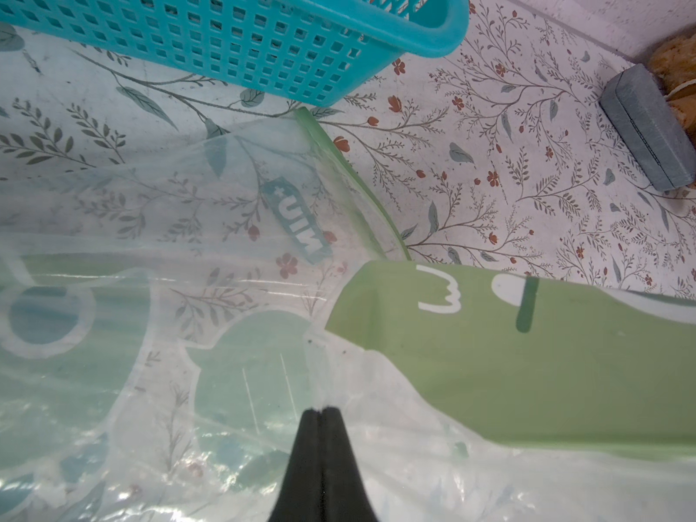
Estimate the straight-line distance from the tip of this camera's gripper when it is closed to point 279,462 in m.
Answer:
0.112

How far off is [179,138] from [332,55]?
110 millimetres

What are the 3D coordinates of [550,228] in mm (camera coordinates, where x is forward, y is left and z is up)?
(320, -210, 32)

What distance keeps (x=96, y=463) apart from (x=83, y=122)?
0.182 meters

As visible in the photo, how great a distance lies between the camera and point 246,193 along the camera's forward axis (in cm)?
19.7

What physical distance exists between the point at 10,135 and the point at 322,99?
187mm

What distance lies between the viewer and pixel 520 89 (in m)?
0.335

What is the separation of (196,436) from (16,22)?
0.244 metres

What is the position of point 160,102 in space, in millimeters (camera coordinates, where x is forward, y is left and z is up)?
(183, 123, 98)

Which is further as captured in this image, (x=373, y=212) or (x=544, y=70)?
(x=544, y=70)

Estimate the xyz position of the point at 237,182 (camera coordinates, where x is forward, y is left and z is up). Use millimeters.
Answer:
(196, 76, 51)

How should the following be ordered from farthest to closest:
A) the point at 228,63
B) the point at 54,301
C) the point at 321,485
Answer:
the point at 228,63
the point at 54,301
the point at 321,485

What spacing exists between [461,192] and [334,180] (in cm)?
12.6

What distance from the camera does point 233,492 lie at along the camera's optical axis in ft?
0.549

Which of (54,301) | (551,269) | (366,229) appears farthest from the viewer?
(551,269)

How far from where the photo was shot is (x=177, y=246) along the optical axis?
0.175m

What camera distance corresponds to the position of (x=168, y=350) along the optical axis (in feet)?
0.542

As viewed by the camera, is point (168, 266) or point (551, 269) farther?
point (551, 269)

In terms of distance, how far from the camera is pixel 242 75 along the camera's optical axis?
0.619 feet

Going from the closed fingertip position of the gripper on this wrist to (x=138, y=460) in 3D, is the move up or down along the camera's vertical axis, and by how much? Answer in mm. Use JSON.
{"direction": "down", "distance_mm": 53}

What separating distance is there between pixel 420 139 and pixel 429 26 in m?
0.111

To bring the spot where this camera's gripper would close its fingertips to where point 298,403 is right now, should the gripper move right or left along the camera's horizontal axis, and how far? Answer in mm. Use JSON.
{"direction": "left", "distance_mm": 26}

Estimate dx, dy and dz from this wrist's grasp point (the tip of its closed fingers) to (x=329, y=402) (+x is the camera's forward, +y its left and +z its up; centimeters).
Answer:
(9.8, 0.6, -3.8)

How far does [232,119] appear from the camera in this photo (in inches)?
7.92

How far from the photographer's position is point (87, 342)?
0.494ft

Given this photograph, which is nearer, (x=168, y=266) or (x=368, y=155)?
(x=168, y=266)

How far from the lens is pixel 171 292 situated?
0.558 ft
